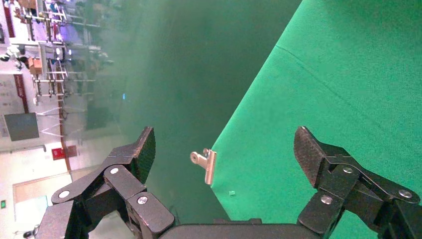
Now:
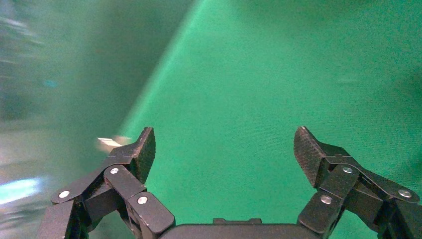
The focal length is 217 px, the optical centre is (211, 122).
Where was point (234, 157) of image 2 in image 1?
hidden
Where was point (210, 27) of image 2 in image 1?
[324, 42]
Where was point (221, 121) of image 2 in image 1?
[342, 135]
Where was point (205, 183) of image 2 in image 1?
hidden
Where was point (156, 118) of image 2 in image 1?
[264, 133]
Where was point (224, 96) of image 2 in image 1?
[345, 111]
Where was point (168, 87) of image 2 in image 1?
[277, 104]
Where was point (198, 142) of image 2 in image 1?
hidden
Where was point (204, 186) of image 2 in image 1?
hidden
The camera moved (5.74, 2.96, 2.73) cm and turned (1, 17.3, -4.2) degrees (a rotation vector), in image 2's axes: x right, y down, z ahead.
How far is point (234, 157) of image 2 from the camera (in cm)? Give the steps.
In image 1: hidden, so can't triangulate
Estimated depth ≈ 24.9 cm
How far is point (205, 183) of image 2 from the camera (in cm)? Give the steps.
In image 1: hidden, so can't triangulate
Estimated depth ≈ 27.5 cm
